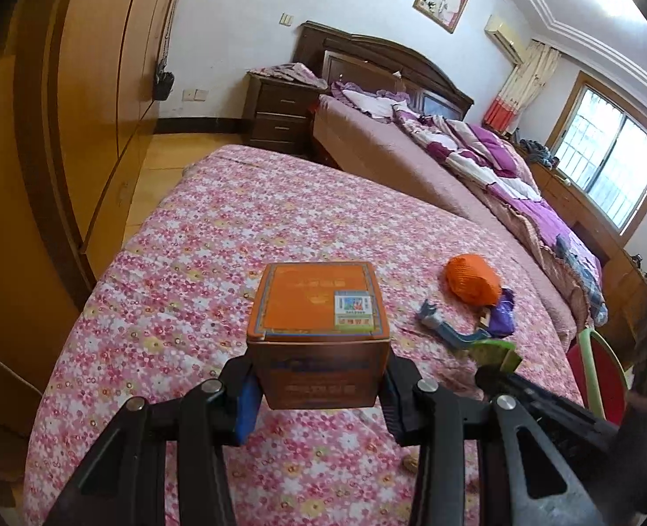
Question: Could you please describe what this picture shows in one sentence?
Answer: A black two-jawed gripper is around an orange and brown box above a pink floral bedspread, in a bedroom with another bed, a nightstand and a window.

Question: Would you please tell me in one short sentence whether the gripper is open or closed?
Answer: The gripper's jaws are apart, with a box between them.

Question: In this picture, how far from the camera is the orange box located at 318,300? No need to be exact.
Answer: Close to 91 millimetres.

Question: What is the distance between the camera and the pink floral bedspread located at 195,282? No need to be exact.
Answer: The depth is 190 millimetres.

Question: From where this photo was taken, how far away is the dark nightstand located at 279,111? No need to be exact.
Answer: Depth: 1512 millimetres.

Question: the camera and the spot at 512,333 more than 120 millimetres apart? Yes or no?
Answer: yes

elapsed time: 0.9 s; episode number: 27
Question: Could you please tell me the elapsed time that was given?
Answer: It is 0.9 s.

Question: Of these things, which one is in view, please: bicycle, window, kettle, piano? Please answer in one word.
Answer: Window

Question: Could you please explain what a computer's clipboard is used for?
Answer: It temporarily holds copied or cut data so that it can be pasted elsewhere.

